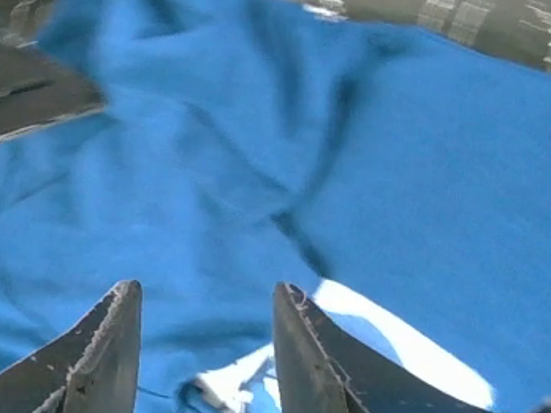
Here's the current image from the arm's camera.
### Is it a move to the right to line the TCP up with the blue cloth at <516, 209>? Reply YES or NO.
YES

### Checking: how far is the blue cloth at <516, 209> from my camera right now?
10.5 inches

